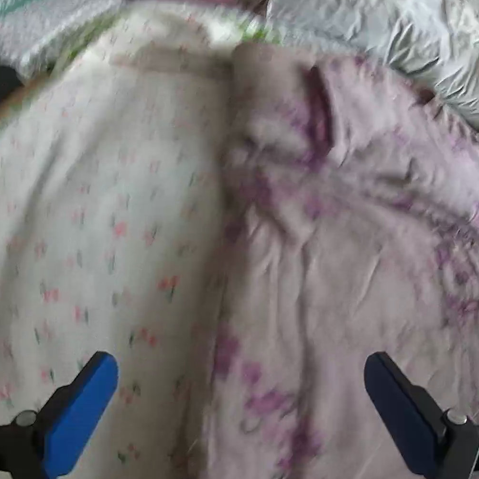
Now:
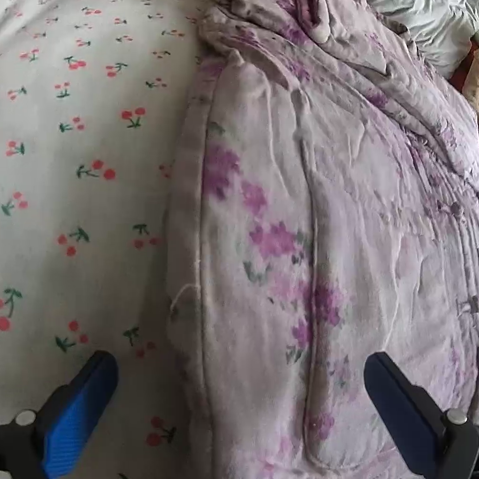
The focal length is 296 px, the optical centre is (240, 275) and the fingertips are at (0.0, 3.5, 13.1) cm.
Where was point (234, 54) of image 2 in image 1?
[247, 217]
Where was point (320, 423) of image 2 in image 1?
out of view
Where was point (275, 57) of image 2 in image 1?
[289, 201]
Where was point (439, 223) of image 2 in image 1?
[460, 327]
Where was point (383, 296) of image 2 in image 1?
[368, 428]
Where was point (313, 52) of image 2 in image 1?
[330, 178]
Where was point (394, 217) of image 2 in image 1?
[400, 346]
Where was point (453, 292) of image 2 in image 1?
[471, 394]
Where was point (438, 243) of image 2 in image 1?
[455, 351]
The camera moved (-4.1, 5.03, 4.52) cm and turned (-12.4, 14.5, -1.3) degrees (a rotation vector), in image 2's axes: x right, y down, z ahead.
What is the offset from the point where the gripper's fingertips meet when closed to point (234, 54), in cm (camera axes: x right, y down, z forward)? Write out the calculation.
Match in image 1: (247, 217)
Lens distortion: too large to triangulate
Estimated depth ~ 14.7 cm
Right of the camera ~ -0.4 cm
Down from the camera ~ -13.8 cm
Offset = (right, down, depth) - fingertips = (-0.4, -13.8, 14.7) - (0.0, 3.5, 13.1) = (-0.4, -17.3, 1.6) cm
Would closing now pinch that exact spot? no
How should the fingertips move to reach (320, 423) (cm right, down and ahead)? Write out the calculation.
Match in image 1: out of view, so can't triangulate
Estimated depth ~ 10.9 cm
Right of the camera ~ 3.3 cm
Down from the camera ~ 6.2 cm
Offset = (right, down, depth) - fingertips = (3.3, 6.2, 10.9) - (0.0, 3.5, 13.1) = (3.3, 2.7, -2.2) cm
Would closing now pinch that exact spot? no
